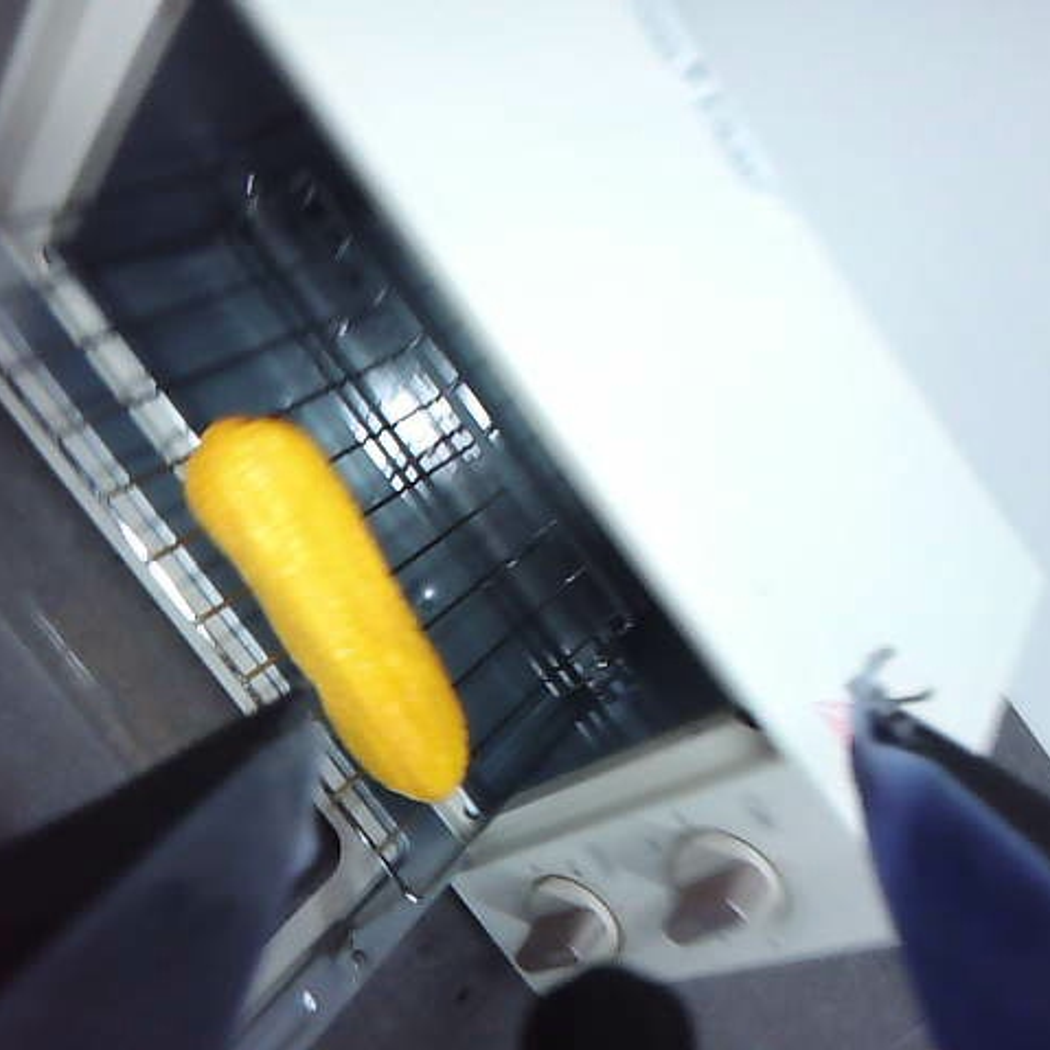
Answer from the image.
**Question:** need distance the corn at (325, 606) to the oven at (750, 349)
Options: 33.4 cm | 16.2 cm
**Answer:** 16.2 cm

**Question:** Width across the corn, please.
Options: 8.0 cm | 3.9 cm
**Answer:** 3.9 cm

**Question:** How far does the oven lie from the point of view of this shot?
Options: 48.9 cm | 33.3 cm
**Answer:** 33.3 cm

